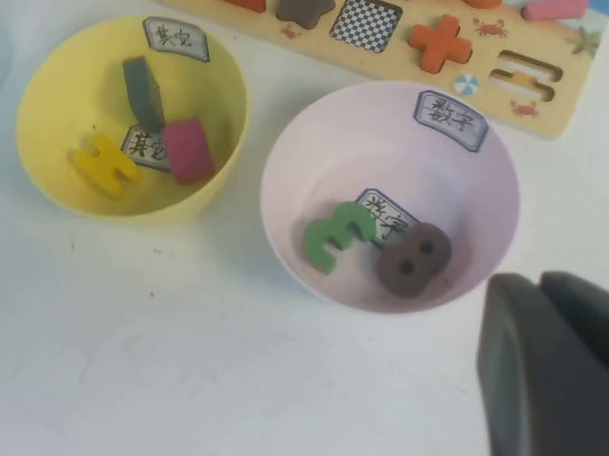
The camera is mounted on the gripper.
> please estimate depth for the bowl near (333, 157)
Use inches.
14.4 in
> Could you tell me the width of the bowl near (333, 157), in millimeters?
119 mm
